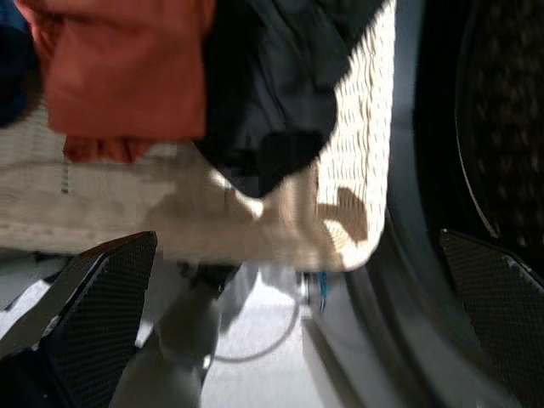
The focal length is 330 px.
Which lies at the greater depth: point [497, 254] or point [20, 369]?
a: point [20, 369]
b: point [497, 254]
b

Which lies at the greater depth: point [455, 246] or point [112, 329]?
a: point [112, 329]
b: point [455, 246]
b

need distance point [455, 246] to point [104, 317]
a: 20.1 centimeters
b: 9.5 centimeters
c: 2.1 centimeters
d: 4.5 centimeters
b

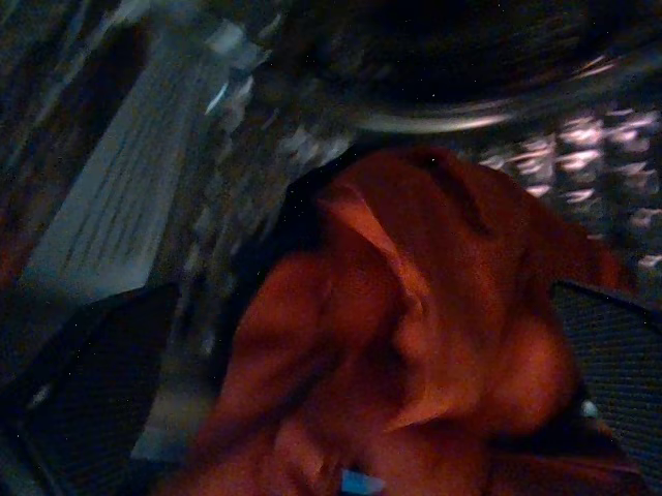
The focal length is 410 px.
need distance point [122, 425] to point [95, 413]
0.9 centimeters.

